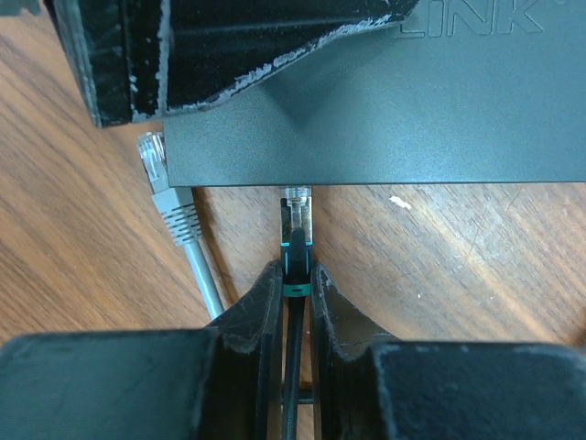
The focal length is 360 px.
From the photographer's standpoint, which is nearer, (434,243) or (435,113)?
(435,113)

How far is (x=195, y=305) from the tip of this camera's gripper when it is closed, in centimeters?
5.0

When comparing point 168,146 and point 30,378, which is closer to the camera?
point 30,378

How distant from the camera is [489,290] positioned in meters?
0.147

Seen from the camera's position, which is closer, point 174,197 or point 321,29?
point 321,29

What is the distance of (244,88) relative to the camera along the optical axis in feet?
0.231

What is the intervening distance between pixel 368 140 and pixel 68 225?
0.135 m

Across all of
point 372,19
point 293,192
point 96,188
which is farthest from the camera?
point 96,188

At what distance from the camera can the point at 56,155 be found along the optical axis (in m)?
0.152

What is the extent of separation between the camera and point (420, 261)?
0.484 feet

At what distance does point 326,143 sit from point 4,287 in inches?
6.56

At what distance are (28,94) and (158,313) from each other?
4.19 inches

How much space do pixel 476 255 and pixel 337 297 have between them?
7.1cm

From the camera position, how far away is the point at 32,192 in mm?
156

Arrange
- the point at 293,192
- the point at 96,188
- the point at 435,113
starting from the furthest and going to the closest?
the point at 96,188, the point at 293,192, the point at 435,113

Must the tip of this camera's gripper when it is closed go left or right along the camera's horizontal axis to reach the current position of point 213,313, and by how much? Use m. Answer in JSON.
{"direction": "left", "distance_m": 0.035}

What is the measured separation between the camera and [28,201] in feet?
0.516

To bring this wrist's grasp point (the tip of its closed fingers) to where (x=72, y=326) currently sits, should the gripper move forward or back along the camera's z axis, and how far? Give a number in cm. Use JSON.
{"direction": "forward", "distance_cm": 2.0}

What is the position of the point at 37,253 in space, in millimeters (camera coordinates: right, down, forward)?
(-120, 13, 162)

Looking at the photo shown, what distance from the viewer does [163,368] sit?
1.28 inches

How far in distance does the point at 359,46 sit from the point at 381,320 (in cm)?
10.7

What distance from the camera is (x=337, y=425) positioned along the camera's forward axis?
0.207 ft

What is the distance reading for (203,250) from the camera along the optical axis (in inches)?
6.04

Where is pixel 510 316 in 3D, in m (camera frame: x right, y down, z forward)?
(0.088, 0.038, 0.149)

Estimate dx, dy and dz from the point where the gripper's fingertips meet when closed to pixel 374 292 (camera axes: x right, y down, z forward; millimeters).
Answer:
(32, 10, 3)

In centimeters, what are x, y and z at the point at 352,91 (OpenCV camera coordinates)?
(1.6, -4.2, 11.1)

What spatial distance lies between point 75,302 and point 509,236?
0.192 metres
